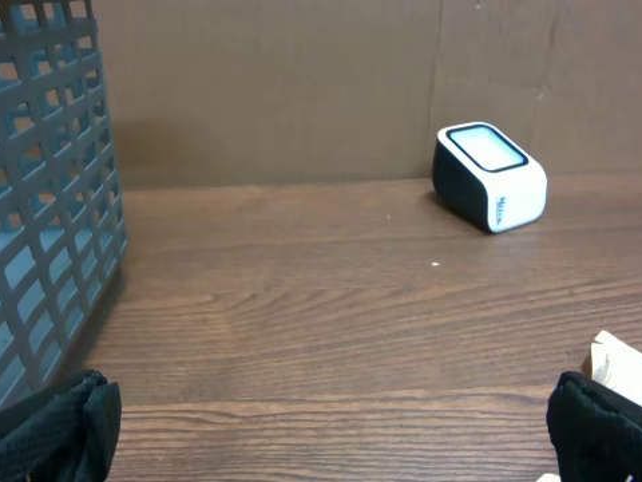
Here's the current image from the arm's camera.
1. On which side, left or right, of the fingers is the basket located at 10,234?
left
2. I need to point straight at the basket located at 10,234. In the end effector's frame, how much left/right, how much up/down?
left by 16.3 cm, down by 2.5 cm
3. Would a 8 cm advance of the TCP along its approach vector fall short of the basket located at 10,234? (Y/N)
Y
